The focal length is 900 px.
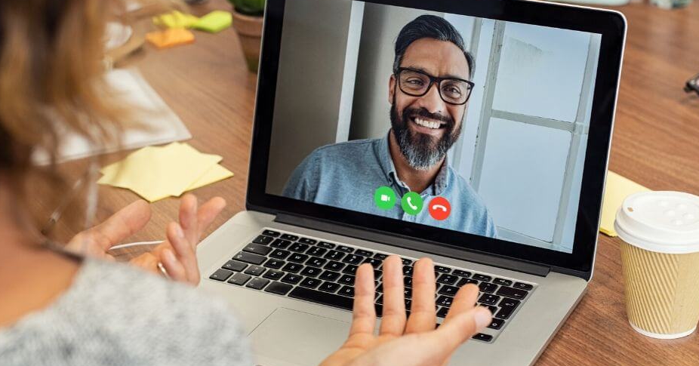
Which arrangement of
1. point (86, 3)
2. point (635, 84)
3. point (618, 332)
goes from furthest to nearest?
point (635, 84) → point (618, 332) → point (86, 3)

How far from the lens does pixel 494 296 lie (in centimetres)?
91

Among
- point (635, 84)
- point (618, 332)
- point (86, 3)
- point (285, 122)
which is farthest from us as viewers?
point (635, 84)

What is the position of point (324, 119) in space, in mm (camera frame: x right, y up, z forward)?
(-29, 73, 1038)

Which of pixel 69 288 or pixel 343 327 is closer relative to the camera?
pixel 69 288

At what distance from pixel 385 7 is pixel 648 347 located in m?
0.46

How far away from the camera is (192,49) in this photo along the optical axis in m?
1.61

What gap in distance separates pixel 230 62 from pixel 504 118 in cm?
71

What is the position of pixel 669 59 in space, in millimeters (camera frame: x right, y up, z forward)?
(545, 210, 1523)

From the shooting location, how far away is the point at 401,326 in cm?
77

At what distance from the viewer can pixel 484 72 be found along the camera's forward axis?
3.15ft

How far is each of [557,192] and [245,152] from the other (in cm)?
50

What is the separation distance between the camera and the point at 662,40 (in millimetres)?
1592

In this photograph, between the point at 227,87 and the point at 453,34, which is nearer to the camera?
the point at 453,34

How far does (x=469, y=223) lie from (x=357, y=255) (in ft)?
0.42

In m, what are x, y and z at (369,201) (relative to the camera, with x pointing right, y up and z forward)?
(0.02, -0.02, 1.02)

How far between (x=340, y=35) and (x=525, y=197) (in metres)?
0.28

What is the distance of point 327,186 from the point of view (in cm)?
104

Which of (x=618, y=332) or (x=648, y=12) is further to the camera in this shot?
(x=648, y=12)

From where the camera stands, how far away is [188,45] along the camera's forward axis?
5.33ft

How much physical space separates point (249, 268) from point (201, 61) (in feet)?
2.20

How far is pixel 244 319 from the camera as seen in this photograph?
35.2 inches

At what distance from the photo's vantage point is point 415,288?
2.59ft
